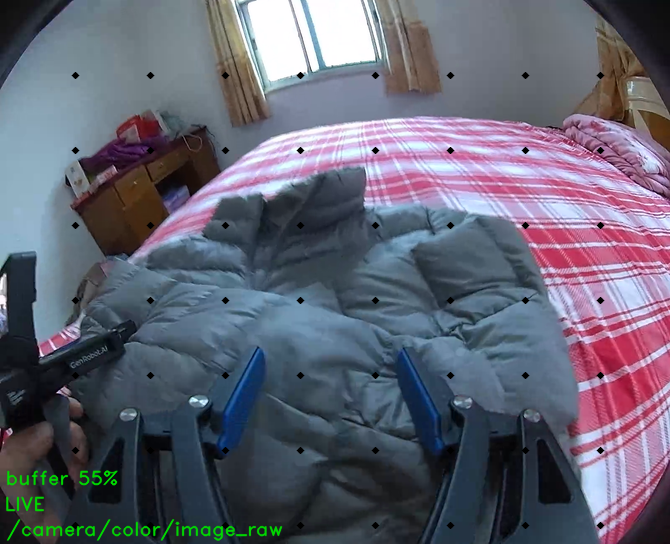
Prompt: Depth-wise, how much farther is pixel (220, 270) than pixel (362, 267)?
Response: The additional distance from the camera to pixel (220, 270), beyond pixel (362, 267), is 1.9 in.

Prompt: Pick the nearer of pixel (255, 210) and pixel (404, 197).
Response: Out of pixel (255, 210) and pixel (404, 197), closest to the camera is pixel (255, 210).

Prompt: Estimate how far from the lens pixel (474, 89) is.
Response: The camera is separated from pixel (474, 89) by 49.5 in.

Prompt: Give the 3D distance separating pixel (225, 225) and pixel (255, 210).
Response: The actual distance between pixel (225, 225) and pixel (255, 210) is close to 1.8 in.

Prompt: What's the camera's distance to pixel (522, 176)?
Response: In camera coordinates, pixel (522, 176) has a depth of 13.7 in.

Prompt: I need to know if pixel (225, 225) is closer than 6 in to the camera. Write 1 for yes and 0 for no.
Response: 0

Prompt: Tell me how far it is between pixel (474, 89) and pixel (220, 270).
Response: distance from pixel (474, 89) to pixel (220, 270) is roughly 84.2 in

